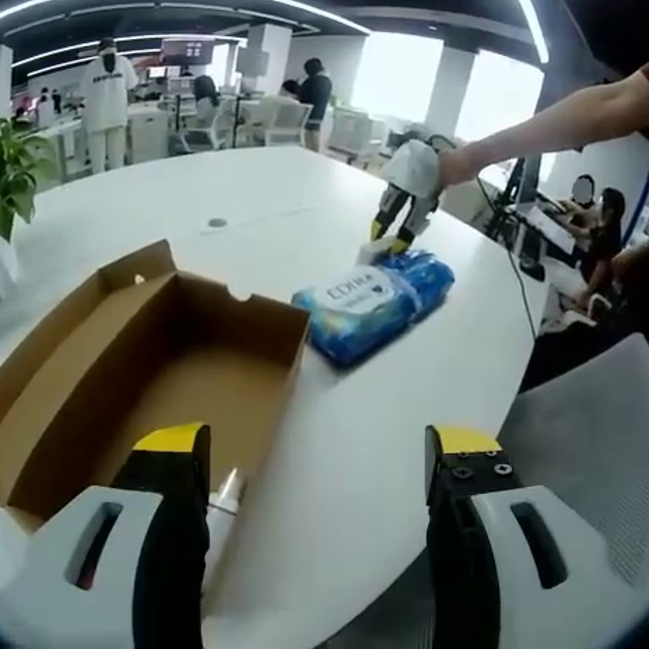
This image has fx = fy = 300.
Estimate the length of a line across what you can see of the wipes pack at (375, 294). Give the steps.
True span: about 10.1 cm
Edges: (362, 266), (395, 335)
Span in pixels = sqrt((395 - 362)^2 + (335 - 266)^2) = 76 px
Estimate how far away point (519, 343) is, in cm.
43.5
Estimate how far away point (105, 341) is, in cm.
21.2
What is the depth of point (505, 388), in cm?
35.4
